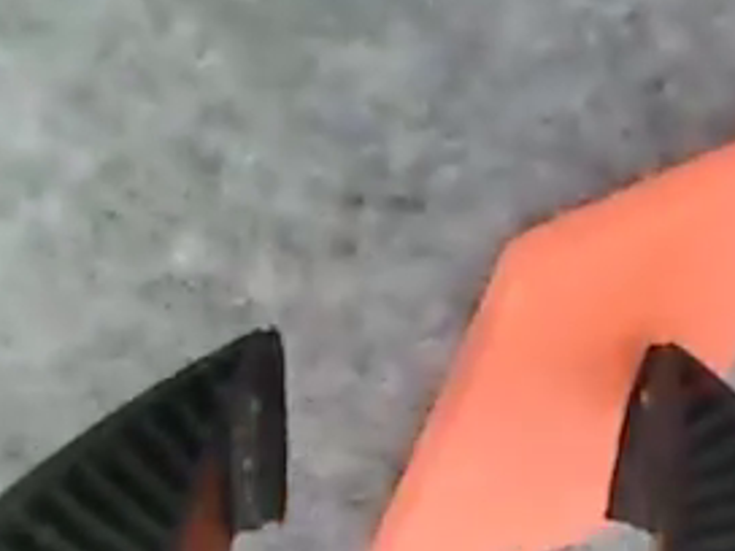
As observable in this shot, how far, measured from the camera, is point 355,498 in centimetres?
15.2

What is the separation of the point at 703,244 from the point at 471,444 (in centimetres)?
3.4

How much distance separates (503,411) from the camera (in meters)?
0.14

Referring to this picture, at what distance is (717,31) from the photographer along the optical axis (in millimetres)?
124

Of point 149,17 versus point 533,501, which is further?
point 533,501

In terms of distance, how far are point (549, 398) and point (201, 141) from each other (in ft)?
0.15

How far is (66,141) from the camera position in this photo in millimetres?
130

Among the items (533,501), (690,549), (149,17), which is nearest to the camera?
(690,549)

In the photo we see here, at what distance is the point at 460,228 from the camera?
13.4 centimetres

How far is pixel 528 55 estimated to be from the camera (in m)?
0.12

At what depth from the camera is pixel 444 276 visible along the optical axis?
0.451ft

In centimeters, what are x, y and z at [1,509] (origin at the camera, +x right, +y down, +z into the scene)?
(-2.9, 1.8, 9.9)

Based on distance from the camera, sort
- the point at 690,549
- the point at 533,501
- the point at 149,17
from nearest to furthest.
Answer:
the point at 690,549, the point at 149,17, the point at 533,501

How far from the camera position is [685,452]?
10.9 cm

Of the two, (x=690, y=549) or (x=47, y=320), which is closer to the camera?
(x=690, y=549)

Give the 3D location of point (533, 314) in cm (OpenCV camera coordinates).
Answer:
(1.7, 0.4, 12.8)

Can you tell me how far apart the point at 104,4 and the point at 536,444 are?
67mm

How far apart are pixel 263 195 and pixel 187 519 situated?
0.139 ft

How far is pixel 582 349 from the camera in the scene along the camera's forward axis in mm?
131

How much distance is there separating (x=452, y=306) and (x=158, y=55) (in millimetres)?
43

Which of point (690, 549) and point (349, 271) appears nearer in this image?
point (690, 549)

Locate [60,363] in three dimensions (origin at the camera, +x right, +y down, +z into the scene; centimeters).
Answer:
(-3.6, 1.0, 14.3)
